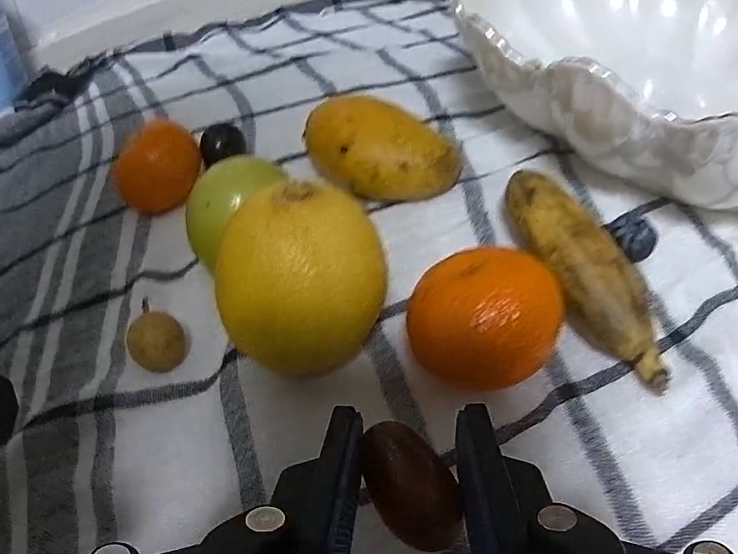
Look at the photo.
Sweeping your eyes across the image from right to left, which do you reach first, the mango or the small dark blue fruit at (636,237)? The small dark blue fruit
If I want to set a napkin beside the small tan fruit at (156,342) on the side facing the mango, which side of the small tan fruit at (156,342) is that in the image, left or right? Right
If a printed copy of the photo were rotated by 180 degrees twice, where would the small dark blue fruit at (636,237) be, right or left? Right
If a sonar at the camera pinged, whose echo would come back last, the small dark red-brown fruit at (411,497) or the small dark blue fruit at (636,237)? The small dark blue fruit
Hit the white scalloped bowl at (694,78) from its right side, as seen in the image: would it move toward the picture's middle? Yes
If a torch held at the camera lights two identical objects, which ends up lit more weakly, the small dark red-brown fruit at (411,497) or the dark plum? The dark plum
